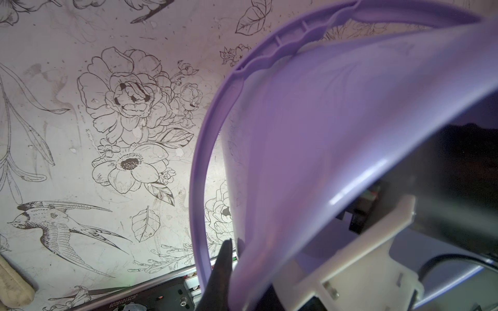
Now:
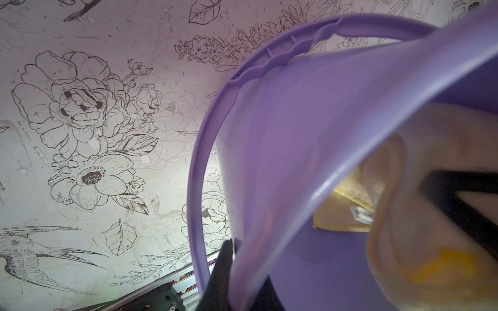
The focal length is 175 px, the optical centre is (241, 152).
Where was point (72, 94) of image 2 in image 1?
[126, 86]
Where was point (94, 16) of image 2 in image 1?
[155, 20]
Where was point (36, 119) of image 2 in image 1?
[92, 105]
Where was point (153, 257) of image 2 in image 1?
[172, 248]
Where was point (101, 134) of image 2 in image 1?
[144, 125]
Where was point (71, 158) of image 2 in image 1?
[115, 144]
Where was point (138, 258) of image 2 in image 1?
[158, 247]
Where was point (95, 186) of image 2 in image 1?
[131, 172]
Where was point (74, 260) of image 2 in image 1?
[101, 240]
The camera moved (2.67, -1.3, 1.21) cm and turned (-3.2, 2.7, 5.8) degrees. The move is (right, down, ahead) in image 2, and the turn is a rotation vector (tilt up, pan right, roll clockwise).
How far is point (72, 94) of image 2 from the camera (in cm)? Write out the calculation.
Same point in image 1: (126, 86)
Lens distortion: small
Without the rotation = (126, 86) rotated by (3.2, -2.7, -5.8) degrees = (104, 85)
Shift in x = 104 − 72 = 32 px
Pixels from centre = 104 − 241 = -137 px
Depth = (focal length × move right − pixels from centre × move ahead) / shift = (175 × 2.67 − (-137) × 1.21) / 32 = (467.25 − (-165.77)) / 32 = 633.02 / 32 = 19.8 cm
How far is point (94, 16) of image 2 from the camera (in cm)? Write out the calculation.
Same point in image 1: (155, 20)
Lens distortion: small, but non-square pixels can throw off triangulation
Depth by eye ≈ 17.5 cm
